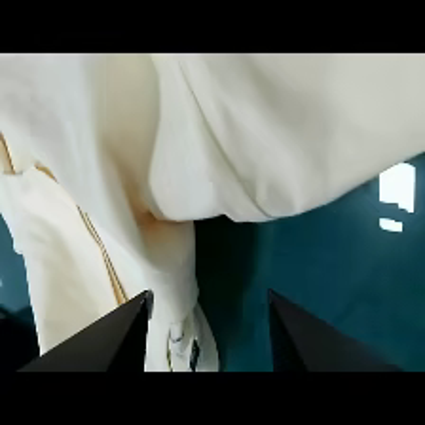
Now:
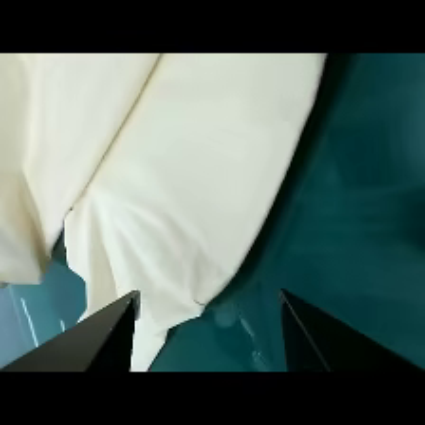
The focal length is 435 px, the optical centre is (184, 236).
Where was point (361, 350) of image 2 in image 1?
on the gripper
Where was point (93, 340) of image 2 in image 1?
on the gripper
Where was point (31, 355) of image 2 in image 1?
on the gripper
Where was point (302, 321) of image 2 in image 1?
on the gripper
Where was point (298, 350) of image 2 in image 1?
on the gripper
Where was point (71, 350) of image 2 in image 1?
on the gripper
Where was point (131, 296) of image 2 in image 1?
on the gripper
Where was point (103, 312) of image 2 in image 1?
on the gripper
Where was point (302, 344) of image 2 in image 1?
on the gripper
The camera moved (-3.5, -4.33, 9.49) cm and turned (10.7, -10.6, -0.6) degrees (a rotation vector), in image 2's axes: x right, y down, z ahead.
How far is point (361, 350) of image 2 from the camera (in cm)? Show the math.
In image 1: it moves with the camera, so can't triangulate
Depth by eye ≈ 11.3 cm
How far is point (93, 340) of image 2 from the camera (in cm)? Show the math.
In image 1: it moves with the camera, so can't triangulate
Depth by eye ≈ 12.3 cm
